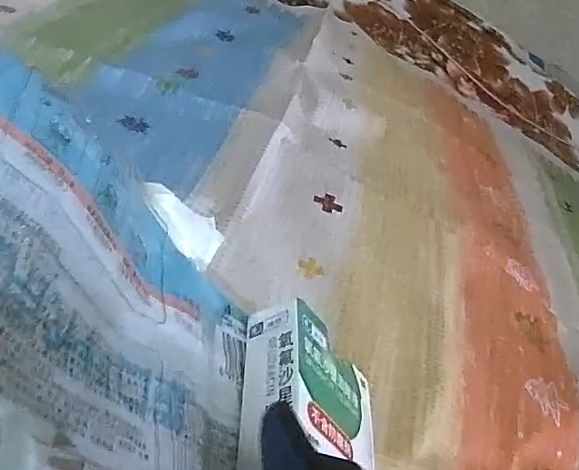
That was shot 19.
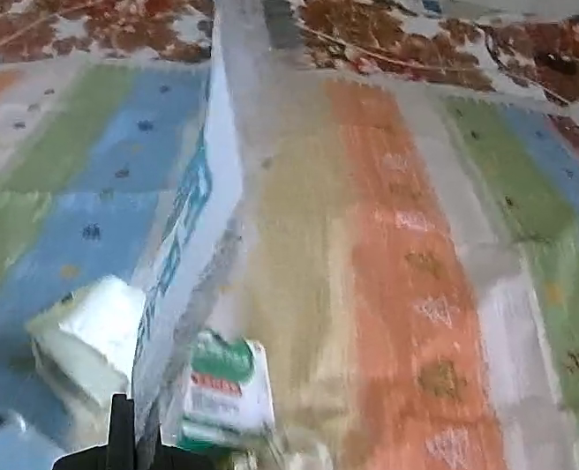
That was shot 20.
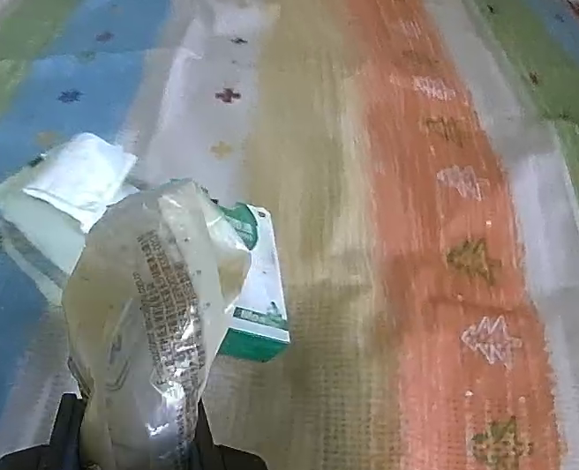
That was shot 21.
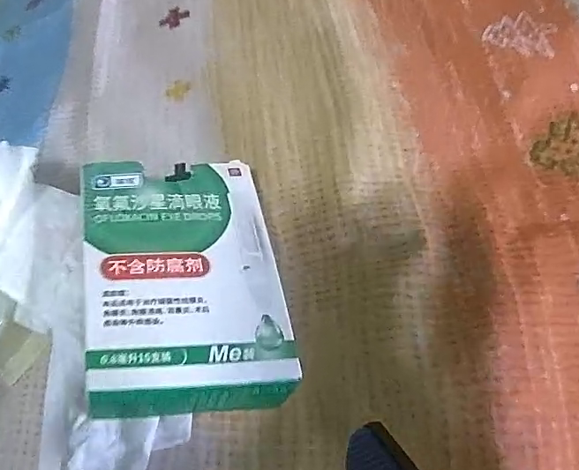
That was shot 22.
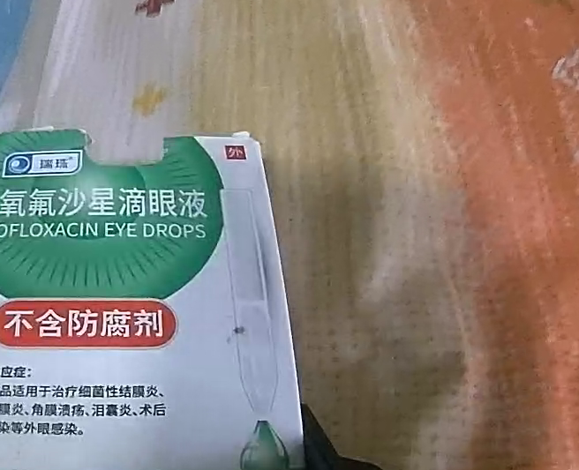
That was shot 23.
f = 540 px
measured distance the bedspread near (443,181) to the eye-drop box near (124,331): 4.6 in
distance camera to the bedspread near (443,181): 6.9 in
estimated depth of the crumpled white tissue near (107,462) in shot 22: 6.3 in
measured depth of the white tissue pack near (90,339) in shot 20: 13.2 in
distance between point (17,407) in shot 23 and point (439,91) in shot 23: 6.9 in
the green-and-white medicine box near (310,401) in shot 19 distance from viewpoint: 7.5 in
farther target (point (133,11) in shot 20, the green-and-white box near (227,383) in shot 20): point (133,11) in shot 20
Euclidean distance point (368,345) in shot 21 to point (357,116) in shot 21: 8.5 in
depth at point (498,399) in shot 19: 12.4 in
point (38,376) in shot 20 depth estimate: 14.5 in
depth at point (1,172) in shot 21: 14.7 in
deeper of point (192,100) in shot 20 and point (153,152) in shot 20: point (192,100) in shot 20
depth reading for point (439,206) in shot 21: 15.6 in
